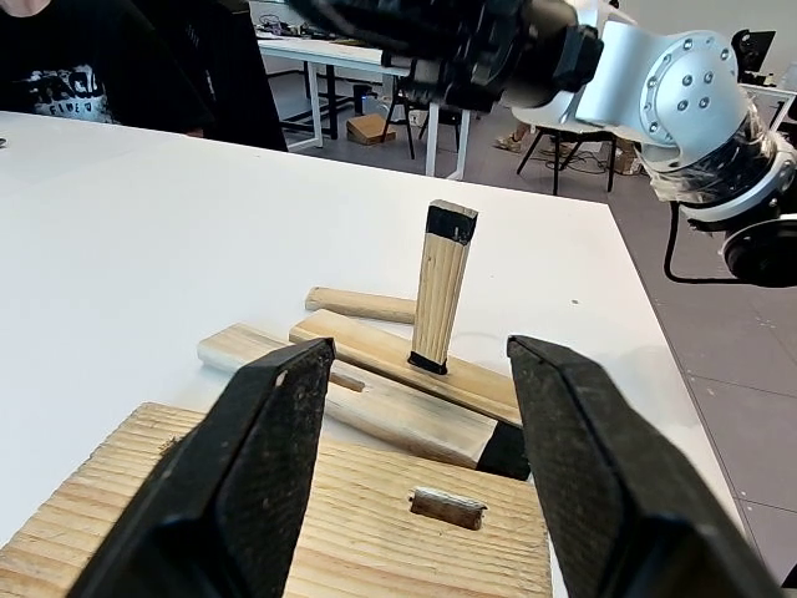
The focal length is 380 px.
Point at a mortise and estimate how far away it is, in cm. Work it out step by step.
Position in the image: (463, 511)
Opposite edges: (410, 496), (482, 517)
Span in the image = √((482 - 410)² + (517 - 496)²) = 75 px
Real span ≈ 3.8 cm
Distance = focal length · real span / span in the image = 380 · 3.8 / 75 = 19.3 cm
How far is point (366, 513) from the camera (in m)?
0.190
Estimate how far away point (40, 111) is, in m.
0.782
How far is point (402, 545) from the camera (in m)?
0.179
